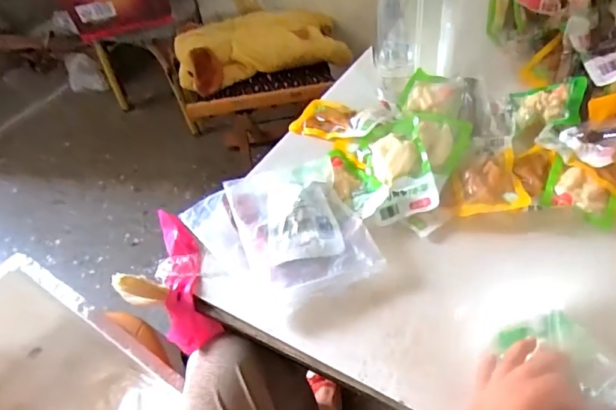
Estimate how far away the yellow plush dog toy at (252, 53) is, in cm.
106.1
